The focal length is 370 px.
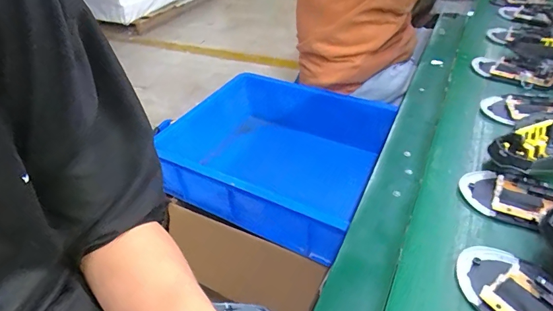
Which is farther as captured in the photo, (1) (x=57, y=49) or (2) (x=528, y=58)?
(2) (x=528, y=58)

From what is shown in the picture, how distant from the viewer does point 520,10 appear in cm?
69.8

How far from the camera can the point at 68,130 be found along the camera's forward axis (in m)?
0.240

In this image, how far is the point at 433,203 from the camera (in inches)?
14.80

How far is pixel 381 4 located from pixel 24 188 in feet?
2.554

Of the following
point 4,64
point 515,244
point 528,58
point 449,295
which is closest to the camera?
point 4,64

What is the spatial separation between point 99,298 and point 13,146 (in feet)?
0.503

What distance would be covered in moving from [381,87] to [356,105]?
7.1 centimetres

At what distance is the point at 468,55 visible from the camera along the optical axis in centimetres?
60.2

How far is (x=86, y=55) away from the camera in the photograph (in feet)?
0.864

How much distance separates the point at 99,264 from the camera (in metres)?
0.312

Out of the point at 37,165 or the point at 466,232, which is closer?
the point at 37,165

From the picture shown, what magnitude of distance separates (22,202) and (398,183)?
0.335m

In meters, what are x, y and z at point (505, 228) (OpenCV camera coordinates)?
(0.213, 0.068, 0.345)

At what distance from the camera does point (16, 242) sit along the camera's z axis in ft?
0.779

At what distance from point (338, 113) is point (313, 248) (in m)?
0.383

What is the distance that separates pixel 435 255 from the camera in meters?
0.328

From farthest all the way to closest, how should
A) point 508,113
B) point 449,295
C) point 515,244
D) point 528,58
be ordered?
point 528,58
point 508,113
point 515,244
point 449,295

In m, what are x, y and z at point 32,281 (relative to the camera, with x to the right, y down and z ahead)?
(-0.172, 0.088, 0.260)

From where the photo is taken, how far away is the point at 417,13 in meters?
1.002

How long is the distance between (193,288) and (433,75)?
0.495m

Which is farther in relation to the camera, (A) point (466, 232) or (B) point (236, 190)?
(B) point (236, 190)

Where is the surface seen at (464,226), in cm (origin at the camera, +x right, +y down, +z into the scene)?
(17.6, 6.7, 34.8)
